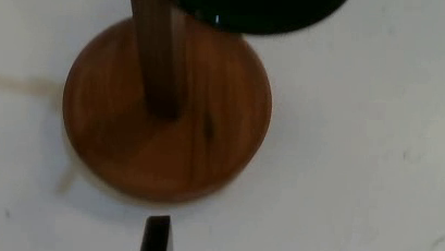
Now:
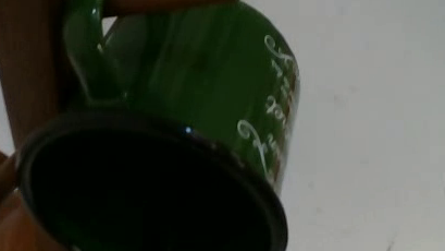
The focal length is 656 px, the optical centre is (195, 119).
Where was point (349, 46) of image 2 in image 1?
out of view
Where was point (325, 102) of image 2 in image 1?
out of view
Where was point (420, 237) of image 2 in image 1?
out of view
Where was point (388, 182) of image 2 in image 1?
out of view
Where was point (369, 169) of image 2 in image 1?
out of view
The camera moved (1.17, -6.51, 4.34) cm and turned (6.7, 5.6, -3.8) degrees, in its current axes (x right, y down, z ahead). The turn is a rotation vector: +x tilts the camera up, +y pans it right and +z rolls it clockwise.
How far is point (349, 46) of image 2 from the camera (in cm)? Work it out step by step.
In image 1: out of view, so can't triangulate
Depth ~ 57.6 cm
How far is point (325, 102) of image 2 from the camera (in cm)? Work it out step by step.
In image 1: out of view, so can't triangulate
Depth ~ 53.8 cm
